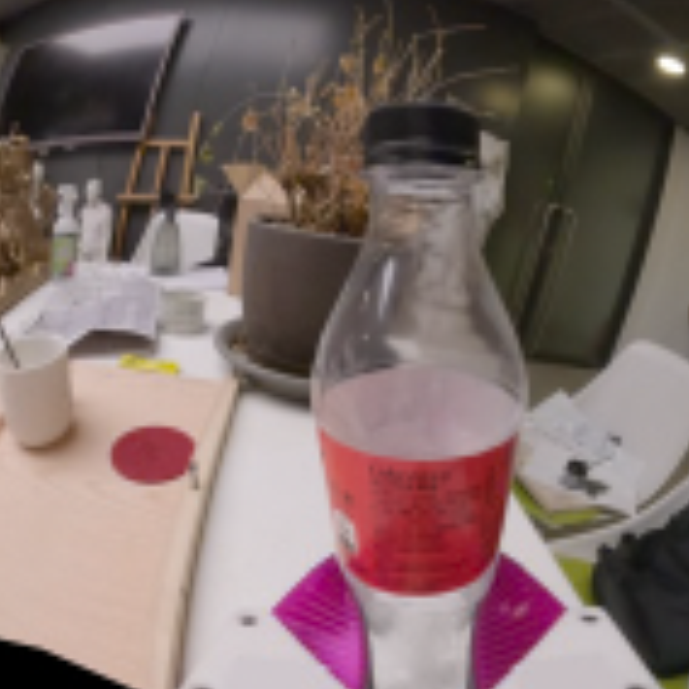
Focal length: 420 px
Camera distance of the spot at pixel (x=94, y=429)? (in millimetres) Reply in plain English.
The camera sees the spot at pixel (x=94, y=429) at a depth of 379mm.

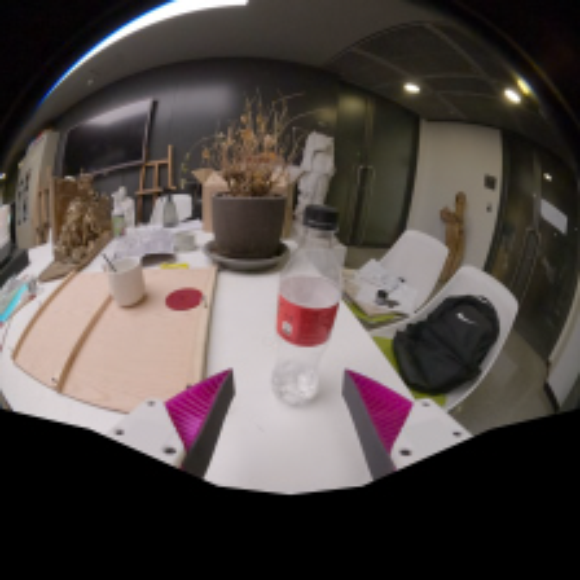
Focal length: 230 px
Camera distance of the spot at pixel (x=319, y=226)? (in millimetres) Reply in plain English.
The camera sees the spot at pixel (x=319, y=226) at a depth of 182mm.

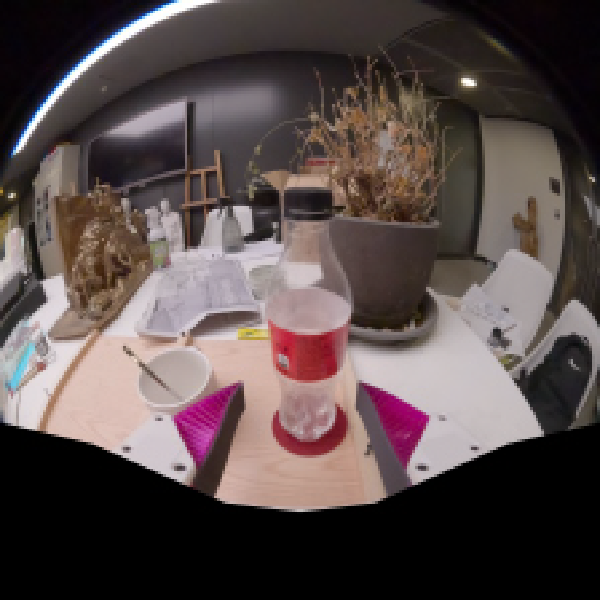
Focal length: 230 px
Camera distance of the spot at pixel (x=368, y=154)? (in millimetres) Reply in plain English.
The camera sees the spot at pixel (x=368, y=154) at a depth of 363mm.

